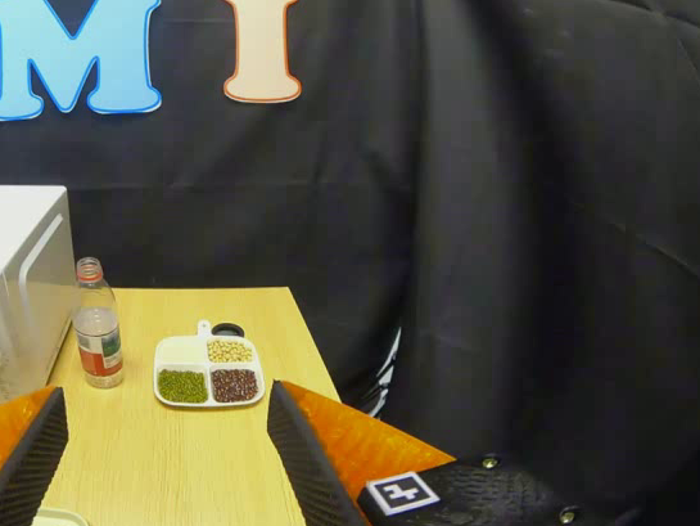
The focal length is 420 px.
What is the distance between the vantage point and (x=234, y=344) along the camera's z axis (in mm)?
624

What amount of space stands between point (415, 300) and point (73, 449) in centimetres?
70.4

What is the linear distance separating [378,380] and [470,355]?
535 mm

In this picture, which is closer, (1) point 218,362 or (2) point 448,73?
(1) point 218,362

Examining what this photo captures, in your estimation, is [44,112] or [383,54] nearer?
[44,112]

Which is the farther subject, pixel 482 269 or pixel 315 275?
pixel 315 275

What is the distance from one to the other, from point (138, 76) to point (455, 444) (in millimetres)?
1101

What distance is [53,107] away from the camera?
0.56 metres

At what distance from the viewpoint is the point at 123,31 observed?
56.1cm

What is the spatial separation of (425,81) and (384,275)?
524mm

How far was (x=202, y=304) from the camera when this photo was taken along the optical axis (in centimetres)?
72.2

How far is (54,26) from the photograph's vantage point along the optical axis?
0.48 meters

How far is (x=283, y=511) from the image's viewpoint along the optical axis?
1.285 feet

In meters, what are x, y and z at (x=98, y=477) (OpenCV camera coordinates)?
(-0.246, 0.294, 0.349)

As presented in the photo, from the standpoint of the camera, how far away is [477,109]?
70.1 centimetres

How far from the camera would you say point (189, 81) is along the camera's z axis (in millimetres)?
669

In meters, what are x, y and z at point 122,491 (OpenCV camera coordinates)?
(-0.212, 0.304, 0.347)
